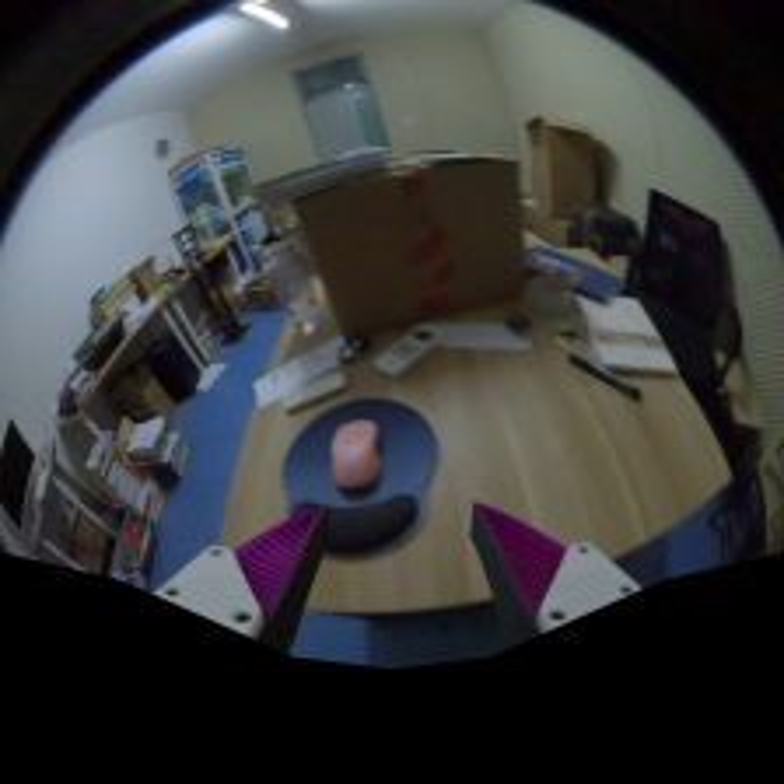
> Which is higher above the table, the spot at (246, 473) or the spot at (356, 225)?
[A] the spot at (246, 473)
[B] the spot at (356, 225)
B
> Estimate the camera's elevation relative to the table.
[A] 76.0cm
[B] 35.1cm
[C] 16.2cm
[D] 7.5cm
B
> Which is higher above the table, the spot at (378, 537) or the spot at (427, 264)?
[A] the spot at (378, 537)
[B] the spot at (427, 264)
B
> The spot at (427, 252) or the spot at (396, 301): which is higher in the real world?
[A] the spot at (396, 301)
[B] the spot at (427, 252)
B
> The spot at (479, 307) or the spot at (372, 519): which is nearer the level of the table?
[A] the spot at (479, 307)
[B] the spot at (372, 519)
A
